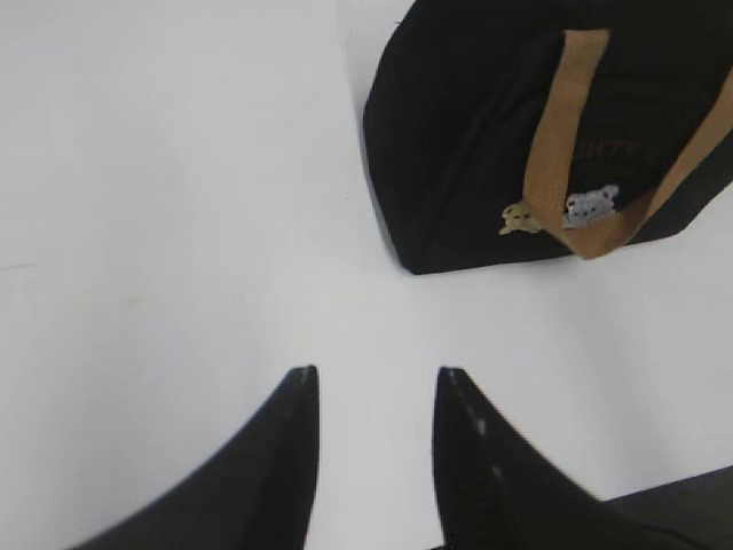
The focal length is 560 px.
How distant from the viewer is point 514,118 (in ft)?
0.873

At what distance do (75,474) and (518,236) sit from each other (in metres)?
0.297

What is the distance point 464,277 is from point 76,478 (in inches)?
10.56

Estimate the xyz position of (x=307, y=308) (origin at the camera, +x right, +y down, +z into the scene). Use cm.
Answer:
(-4.2, 3.3, 37.6)

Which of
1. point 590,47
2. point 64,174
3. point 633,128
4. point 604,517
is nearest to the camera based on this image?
point 604,517

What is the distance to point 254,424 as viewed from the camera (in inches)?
3.61

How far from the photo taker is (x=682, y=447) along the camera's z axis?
14.08 inches

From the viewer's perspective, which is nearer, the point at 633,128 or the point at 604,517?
the point at 604,517

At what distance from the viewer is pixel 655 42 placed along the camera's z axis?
251 mm

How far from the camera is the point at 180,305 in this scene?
0.370 m

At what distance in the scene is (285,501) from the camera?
0.271 ft

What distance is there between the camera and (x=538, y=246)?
0.376 meters

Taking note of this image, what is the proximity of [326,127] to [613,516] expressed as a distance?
40.5cm

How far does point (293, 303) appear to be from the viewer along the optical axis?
0.377 metres

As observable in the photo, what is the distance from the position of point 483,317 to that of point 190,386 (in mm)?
196

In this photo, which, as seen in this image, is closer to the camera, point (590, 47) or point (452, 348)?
point (590, 47)

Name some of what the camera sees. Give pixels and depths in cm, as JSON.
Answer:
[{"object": "bag", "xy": [481, 138], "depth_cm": 27.6}]

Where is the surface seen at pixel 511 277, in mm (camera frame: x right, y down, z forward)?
(101, 13, 400)
